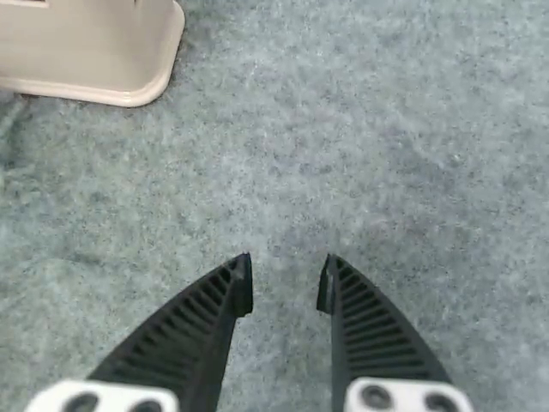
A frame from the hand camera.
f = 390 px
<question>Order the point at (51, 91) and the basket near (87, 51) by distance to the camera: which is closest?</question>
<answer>The basket near (87, 51)</answer>
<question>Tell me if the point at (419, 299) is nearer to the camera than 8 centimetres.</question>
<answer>No</answer>
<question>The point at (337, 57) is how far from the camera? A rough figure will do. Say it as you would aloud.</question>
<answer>Twenty-one centimetres</answer>
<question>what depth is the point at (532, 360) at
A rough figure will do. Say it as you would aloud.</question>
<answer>Sixteen centimetres</answer>
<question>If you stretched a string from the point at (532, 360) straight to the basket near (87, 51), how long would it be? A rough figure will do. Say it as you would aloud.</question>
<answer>Twenty-two centimetres</answer>
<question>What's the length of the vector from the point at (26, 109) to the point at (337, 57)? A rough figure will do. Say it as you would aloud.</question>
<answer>Sixteen centimetres</answer>
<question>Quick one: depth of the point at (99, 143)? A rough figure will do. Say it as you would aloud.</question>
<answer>Nineteen centimetres</answer>
